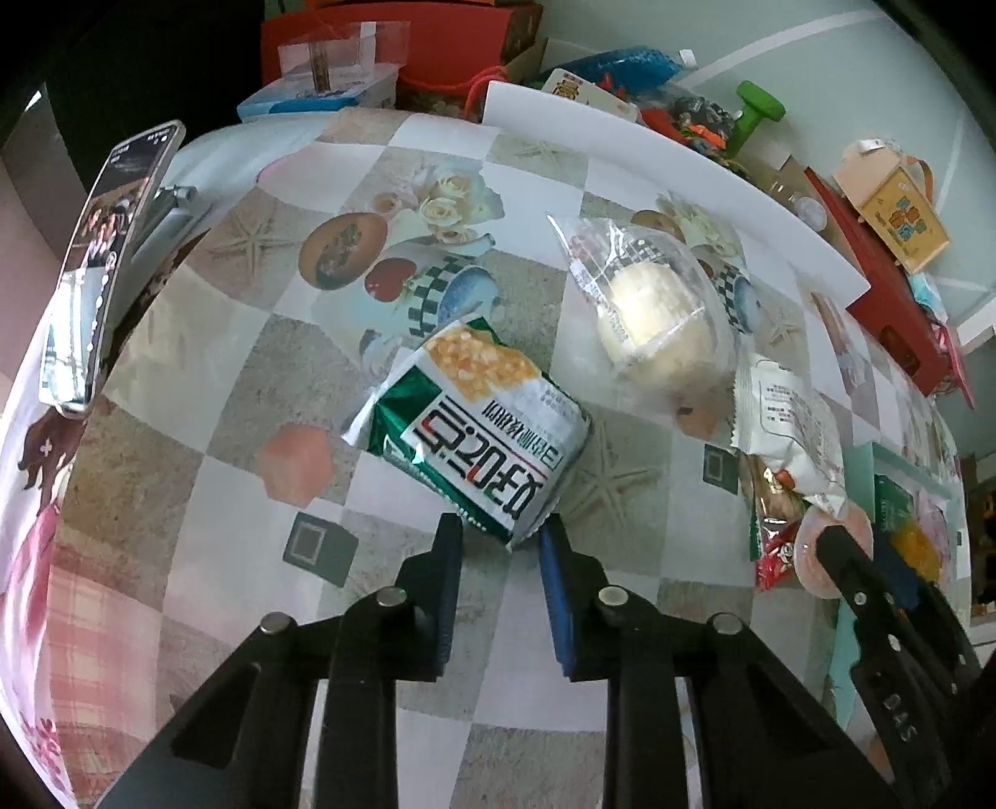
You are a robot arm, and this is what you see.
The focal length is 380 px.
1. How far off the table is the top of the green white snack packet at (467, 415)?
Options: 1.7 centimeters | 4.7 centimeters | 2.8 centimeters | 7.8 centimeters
2.8 centimeters
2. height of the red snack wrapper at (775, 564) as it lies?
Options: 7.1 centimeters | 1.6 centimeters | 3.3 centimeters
1.6 centimeters
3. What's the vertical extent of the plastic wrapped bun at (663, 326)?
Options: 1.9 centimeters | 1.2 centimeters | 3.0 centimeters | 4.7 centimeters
4.7 centimeters
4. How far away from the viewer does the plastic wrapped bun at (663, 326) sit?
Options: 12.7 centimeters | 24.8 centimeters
12.7 centimeters
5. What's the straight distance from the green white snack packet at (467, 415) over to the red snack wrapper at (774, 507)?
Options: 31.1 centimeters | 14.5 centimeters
14.5 centimeters
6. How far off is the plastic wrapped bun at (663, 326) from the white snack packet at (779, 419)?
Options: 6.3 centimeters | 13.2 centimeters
6.3 centimeters
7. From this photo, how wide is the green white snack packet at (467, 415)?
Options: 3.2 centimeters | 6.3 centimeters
6.3 centimeters
